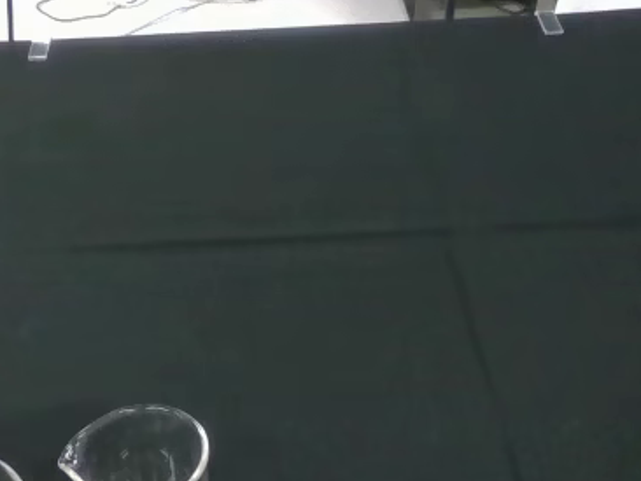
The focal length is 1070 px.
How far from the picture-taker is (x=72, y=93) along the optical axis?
0.968 m

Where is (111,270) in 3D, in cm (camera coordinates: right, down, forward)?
(-15.2, 2.2, 77.1)

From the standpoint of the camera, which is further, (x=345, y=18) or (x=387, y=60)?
(x=345, y=18)

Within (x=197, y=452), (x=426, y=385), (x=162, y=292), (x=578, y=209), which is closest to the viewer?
(x=197, y=452)

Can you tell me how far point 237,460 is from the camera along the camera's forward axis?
2.076 ft

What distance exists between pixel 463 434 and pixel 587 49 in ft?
1.679

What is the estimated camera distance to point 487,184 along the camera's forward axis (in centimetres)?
86.1

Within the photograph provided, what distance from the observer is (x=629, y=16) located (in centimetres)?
109.0

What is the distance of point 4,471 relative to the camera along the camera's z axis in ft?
1.666

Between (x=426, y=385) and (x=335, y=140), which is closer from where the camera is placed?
(x=426, y=385)

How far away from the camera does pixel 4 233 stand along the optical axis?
80.5 centimetres

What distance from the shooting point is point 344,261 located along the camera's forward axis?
783 mm

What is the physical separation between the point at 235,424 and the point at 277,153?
0.994 feet

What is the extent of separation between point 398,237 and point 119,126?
27.7 centimetres

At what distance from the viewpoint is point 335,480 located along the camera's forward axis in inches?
24.54

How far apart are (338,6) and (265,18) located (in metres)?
0.199

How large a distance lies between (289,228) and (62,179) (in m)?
0.196

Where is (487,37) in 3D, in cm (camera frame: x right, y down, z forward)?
(16.1, -19.7, 105.6)

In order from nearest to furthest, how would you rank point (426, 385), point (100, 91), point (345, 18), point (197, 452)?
point (197, 452), point (426, 385), point (100, 91), point (345, 18)

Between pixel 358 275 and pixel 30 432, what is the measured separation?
0.842ft

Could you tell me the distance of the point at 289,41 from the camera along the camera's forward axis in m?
1.047

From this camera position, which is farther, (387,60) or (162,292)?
(387,60)

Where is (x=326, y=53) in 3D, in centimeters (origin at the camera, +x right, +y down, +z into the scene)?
(0.6, -17.9, 102.9)
